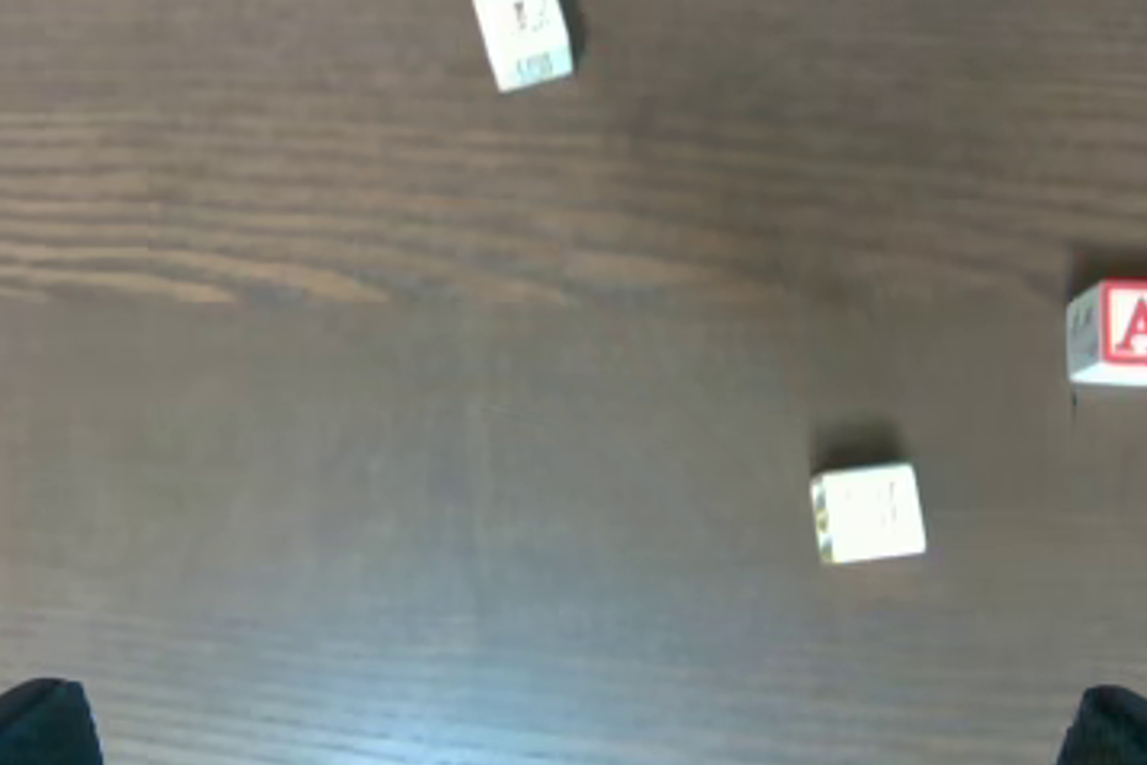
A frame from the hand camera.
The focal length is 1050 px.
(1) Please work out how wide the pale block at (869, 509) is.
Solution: About 3.4 cm.
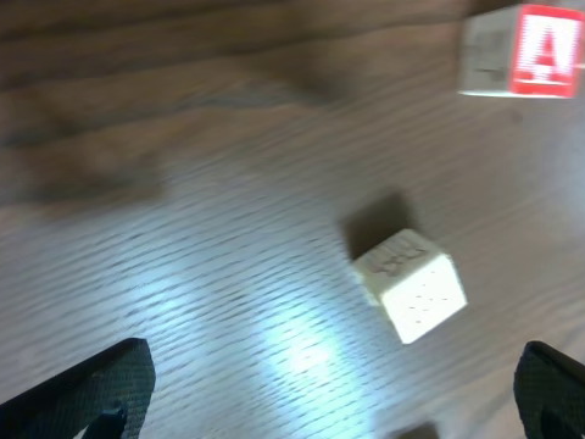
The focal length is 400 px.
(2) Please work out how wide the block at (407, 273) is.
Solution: About 3.3 cm.
